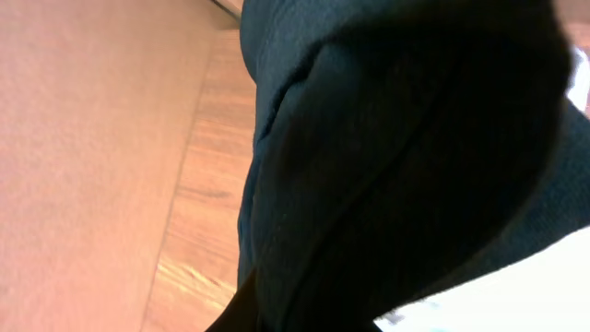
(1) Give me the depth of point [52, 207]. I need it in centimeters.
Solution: The depth is 33.7 cm.
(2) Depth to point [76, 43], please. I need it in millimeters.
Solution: Close to 326 mm.
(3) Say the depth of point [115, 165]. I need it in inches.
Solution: 15.5 in from the camera.
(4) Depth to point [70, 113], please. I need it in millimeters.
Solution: Maybe 334 mm.
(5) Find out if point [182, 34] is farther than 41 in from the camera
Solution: No.
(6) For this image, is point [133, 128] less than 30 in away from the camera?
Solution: Yes.
